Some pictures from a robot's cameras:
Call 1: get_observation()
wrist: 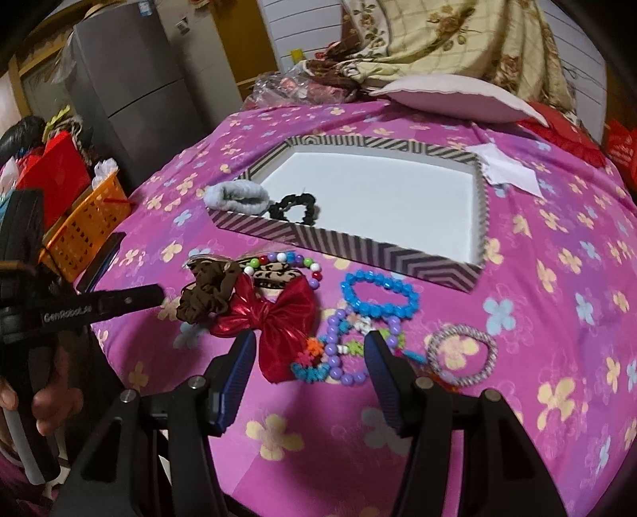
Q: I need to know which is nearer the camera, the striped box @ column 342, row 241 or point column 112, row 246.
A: the striped box @ column 342, row 241
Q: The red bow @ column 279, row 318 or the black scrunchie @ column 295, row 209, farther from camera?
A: the black scrunchie
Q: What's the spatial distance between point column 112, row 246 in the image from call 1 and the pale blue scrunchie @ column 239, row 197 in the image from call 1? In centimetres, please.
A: 33.7 cm
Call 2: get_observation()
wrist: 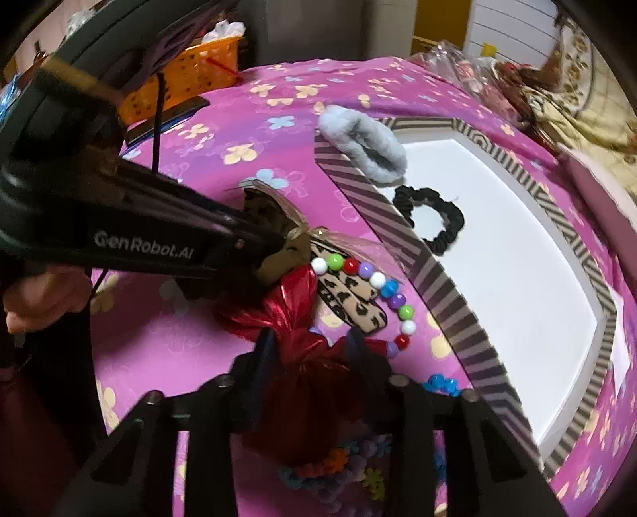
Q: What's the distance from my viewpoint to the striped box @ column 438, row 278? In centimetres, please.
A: 12.2 cm
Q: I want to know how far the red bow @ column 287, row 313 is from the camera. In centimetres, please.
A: 12.2 cm
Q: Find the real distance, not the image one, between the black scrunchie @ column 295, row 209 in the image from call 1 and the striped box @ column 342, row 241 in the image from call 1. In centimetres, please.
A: 11.9 cm
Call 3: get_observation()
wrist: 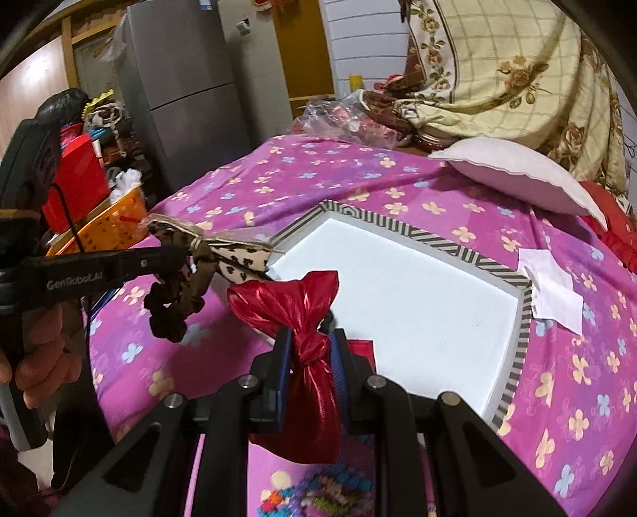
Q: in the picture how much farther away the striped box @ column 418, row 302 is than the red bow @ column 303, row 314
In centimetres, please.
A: 13.0 cm
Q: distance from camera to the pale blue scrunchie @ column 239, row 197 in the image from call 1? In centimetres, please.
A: 28.8 cm
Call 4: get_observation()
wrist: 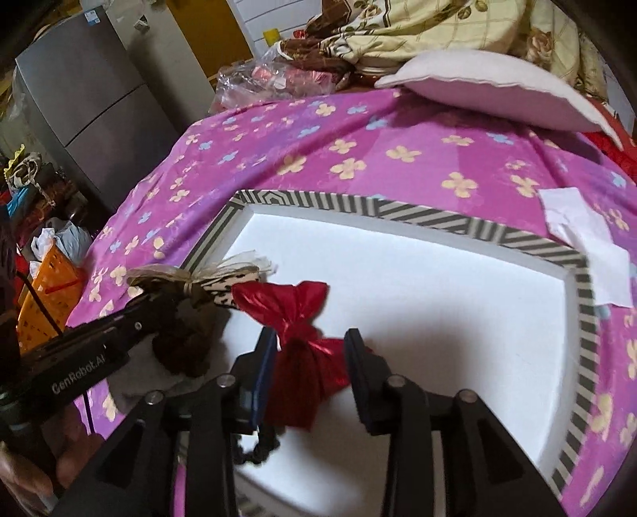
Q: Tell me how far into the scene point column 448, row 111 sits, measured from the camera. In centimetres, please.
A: 28.7 cm
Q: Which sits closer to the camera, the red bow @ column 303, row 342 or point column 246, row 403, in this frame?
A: point column 246, row 403
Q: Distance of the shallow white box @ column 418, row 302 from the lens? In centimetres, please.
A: 15.7 cm
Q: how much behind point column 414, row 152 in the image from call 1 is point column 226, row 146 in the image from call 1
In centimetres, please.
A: 28.4 cm
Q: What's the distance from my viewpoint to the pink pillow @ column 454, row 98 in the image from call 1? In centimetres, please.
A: 35.3 cm
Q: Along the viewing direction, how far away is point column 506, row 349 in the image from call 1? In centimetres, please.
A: 14.2 cm
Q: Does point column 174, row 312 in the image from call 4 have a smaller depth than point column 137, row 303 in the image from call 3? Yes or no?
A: yes
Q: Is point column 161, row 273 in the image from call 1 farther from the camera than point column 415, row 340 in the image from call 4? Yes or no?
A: yes
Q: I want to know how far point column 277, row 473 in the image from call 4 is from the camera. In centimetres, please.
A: 12.0 cm
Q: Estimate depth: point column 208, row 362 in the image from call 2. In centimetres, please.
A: 13.0 cm
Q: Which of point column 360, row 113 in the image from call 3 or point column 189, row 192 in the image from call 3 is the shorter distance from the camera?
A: point column 189, row 192 in the image from call 3
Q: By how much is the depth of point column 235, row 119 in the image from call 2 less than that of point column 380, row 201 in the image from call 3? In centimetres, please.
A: 14.4 cm
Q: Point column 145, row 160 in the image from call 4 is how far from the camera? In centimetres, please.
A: 95.0 cm
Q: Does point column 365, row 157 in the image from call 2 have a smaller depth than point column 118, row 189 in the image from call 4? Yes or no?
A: yes
